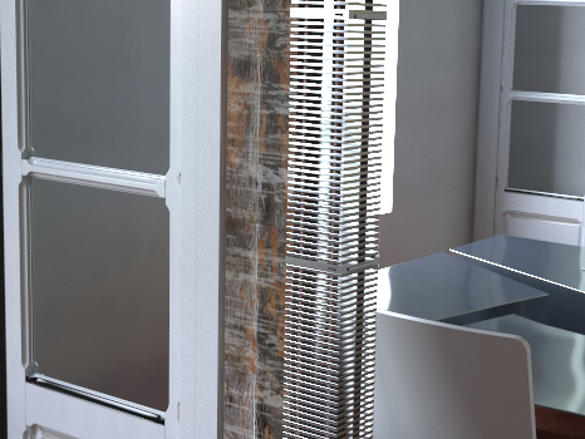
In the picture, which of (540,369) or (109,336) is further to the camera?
(540,369)

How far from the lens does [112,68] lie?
2105 mm

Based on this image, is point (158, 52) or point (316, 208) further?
point (158, 52)

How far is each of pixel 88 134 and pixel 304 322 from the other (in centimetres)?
63

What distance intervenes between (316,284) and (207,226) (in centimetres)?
28

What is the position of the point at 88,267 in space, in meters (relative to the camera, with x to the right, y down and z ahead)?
(-0.40, 0.09, 2.22)

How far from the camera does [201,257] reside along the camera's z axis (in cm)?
199

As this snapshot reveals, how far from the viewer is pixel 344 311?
1.77 metres

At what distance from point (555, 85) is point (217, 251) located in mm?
3628

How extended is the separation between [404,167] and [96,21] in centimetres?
273

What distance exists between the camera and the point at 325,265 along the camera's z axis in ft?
5.79

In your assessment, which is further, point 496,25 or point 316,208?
point 496,25

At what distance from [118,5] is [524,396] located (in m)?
1.04

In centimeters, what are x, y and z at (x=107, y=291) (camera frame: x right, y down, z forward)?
(-35, 14, 219)

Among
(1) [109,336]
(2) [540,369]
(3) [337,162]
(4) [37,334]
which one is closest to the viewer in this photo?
(3) [337,162]

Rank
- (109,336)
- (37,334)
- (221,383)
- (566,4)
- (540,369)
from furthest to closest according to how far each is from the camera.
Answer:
1. (566,4)
2. (540,369)
3. (37,334)
4. (109,336)
5. (221,383)

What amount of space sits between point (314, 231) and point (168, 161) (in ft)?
1.30

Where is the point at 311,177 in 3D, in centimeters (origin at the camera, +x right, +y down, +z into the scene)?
(3, -7, 176)

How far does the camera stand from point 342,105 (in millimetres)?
1712

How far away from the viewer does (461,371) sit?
2.09m

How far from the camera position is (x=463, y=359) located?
81.6 inches

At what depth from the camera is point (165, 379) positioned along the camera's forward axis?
212 cm

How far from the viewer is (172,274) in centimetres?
205
